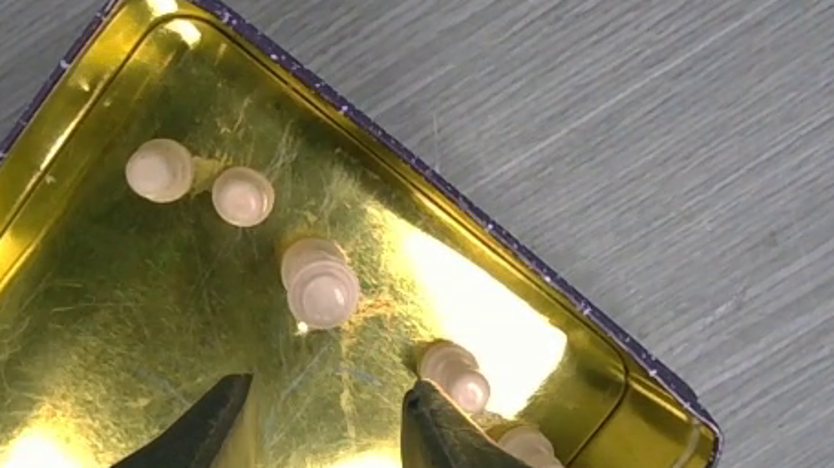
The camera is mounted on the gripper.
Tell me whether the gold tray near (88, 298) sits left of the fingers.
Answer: Yes
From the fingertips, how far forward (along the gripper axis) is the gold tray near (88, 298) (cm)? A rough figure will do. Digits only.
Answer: 6
